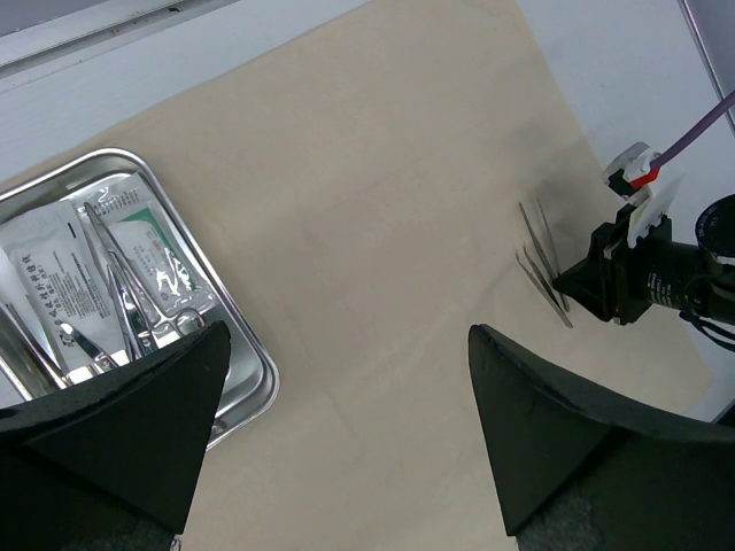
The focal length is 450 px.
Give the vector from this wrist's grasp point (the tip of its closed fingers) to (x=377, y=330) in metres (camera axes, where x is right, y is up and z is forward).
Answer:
(0.017, -0.031, 0.292)

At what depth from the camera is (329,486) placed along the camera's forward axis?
423 millimetres

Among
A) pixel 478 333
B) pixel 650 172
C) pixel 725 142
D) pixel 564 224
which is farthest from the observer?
pixel 725 142

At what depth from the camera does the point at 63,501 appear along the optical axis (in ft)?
0.225

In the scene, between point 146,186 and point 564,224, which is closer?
point 146,186

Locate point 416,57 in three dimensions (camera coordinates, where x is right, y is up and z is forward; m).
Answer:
(0.053, 0.230, 0.463)

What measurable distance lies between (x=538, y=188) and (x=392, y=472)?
1.126 feet

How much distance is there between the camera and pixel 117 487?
83 millimetres

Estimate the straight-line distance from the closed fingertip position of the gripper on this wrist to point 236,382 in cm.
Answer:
27.5

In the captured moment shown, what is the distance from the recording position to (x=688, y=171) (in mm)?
590

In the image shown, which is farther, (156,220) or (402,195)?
(402,195)

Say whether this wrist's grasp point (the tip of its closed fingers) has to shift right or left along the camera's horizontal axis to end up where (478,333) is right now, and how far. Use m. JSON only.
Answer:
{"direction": "right", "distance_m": 0.040}

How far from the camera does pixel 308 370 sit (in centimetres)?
41.9

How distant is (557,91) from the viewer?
20.50 inches

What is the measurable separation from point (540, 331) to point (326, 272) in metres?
0.252

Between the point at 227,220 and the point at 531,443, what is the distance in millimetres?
354

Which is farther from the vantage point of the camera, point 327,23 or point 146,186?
point 327,23

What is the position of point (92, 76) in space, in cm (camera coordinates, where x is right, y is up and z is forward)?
(-22.6, 16.9, 37.0)

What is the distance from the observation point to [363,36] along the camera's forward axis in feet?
1.462

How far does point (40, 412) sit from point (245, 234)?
0.340 meters

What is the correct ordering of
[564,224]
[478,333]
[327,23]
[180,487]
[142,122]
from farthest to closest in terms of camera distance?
[564,224]
[327,23]
[142,122]
[478,333]
[180,487]

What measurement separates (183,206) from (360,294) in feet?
0.583

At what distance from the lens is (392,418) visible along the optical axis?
0.444 meters

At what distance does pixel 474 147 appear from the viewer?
0.482m

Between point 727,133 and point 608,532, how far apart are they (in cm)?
75.7

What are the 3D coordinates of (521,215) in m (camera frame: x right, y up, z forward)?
(0.174, 0.072, 0.499)

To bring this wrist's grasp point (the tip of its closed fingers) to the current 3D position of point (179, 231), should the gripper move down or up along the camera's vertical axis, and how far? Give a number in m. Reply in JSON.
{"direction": "up", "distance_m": 0.059}
